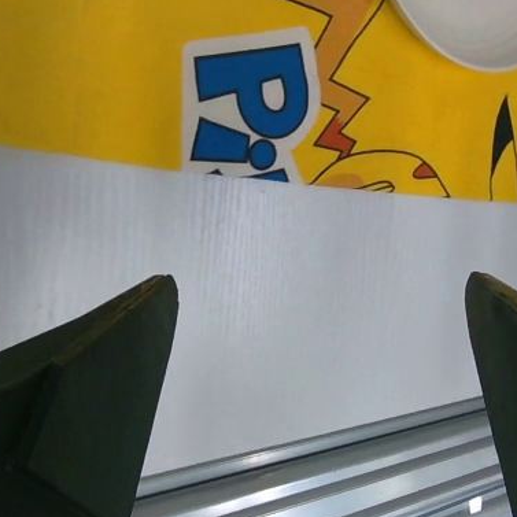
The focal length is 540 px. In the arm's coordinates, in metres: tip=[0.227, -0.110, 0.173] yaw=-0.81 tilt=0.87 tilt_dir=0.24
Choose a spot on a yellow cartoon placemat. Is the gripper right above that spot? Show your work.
Yellow cartoon placemat: pixel (261, 58)
Spot straight below the gripper: (170, 216)
Error right in the image ≈ 0.052 m
Error up in the image ≈ 0.085 m
Image right, in the arm's axes = (cos(yaw), sin(yaw)) = (cos(-0.81), sin(-0.81)) = (0.689, -0.724)
Image up, in the arm's axes = (-sin(yaw), cos(yaw)) = (0.724, 0.689)
Move = error right × image right + error up × image up = 0.052 × (0.689, -0.724) + 0.085 × (0.724, 0.689) = (0.097, 0.021) m
Goal = tip + move = (0.227, -0.110) + (0.097, 0.021) = (0.324, -0.089) m
Distance to move = √(0.097² + 0.021²) = 0.099 m
Lined up (within 0.02 m)? 0.099 ≥ 0.02, so no
